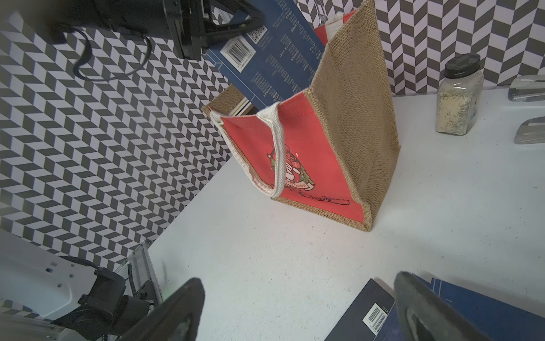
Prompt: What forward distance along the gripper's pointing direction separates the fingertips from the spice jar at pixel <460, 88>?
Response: 0.263 metres

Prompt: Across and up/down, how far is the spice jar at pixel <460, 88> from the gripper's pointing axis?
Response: 0.273 metres right / 0.071 metres up

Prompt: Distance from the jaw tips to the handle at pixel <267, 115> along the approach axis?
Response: 0.149 metres

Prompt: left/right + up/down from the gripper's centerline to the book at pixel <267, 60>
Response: 0.024 metres left / 0.104 metres up

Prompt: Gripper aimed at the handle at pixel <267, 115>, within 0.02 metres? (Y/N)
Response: N

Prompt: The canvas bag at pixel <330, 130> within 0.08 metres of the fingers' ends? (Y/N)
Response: N

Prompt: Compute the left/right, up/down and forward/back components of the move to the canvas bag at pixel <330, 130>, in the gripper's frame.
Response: 0.047 metres right / 0.040 metres up / 0.133 metres forward

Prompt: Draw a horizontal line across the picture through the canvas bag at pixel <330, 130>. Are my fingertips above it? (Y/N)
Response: N

